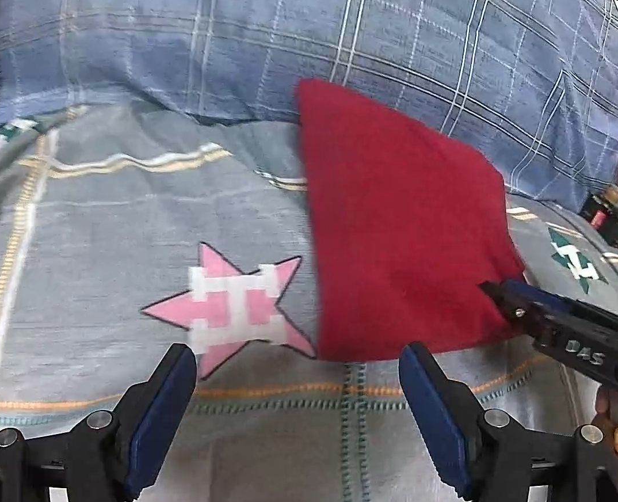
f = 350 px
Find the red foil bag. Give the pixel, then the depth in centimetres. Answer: I'd need a view that shows the red foil bag, and this one doesn't.
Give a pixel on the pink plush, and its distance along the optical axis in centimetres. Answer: I can't spot any pink plush.
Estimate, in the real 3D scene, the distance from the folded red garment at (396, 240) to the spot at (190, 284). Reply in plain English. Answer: Best guess: 15.1 centimetres.
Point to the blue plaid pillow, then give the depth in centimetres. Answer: (292, 5), 31.9 centimetres
